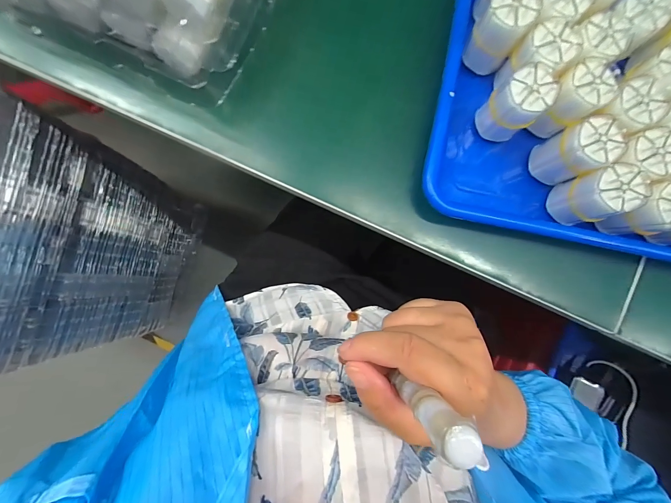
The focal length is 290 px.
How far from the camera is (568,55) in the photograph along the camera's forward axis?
22.5cm

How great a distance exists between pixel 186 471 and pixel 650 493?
37.0cm

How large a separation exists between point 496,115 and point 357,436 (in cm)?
26.9

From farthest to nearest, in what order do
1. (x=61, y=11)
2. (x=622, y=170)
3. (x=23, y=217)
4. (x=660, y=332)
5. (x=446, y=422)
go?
(x=23, y=217) → (x=660, y=332) → (x=61, y=11) → (x=622, y=170) → (x=446, y=422)

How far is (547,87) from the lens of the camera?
0.22 metres

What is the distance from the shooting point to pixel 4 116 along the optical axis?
0.38 m

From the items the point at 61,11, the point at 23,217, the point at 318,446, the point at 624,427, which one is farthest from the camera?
the point at 624,427

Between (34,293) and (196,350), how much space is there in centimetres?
37.7

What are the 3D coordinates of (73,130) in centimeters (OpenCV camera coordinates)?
(-42.7, -19.7, 47.2)

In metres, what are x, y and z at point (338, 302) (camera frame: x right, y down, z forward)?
(0.004, 0.061, 0.348)

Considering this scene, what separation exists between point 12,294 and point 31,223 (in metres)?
0.11

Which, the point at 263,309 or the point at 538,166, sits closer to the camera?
the point at 538,166

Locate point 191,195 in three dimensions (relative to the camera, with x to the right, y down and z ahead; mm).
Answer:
(-465, -182, 937)

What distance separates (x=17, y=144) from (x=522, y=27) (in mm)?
606

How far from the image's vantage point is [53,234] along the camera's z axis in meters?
0.47

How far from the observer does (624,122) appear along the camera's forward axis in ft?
0.73

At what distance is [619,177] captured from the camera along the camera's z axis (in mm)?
216

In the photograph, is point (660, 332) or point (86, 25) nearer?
point (86, 25)

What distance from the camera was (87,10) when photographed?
0.26 m

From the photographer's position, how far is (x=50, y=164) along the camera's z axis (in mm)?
446

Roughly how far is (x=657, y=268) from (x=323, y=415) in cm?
40.9

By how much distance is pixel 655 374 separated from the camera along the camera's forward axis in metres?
0.46

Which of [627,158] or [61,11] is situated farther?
[61,11]
